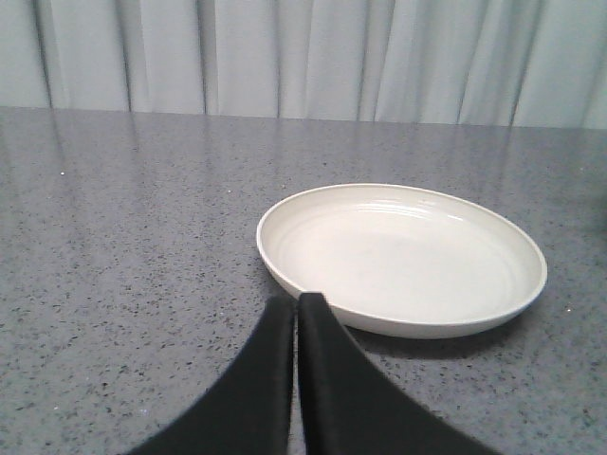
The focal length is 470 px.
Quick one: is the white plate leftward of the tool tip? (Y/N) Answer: N
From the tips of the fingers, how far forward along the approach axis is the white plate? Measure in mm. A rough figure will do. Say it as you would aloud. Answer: Two hundred two millimetres
